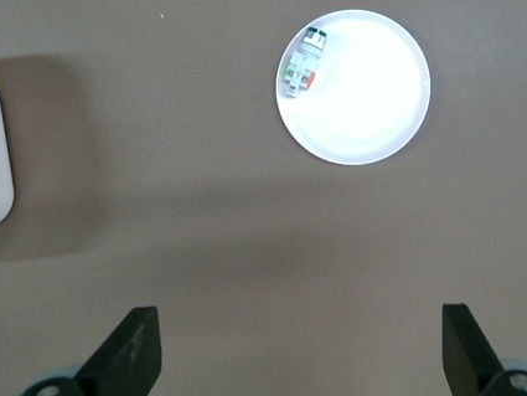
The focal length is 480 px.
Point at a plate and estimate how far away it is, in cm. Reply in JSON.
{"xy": [363, 106], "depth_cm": 59.0}
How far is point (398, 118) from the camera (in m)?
0.588
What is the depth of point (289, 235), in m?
0.606
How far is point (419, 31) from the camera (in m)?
0.585
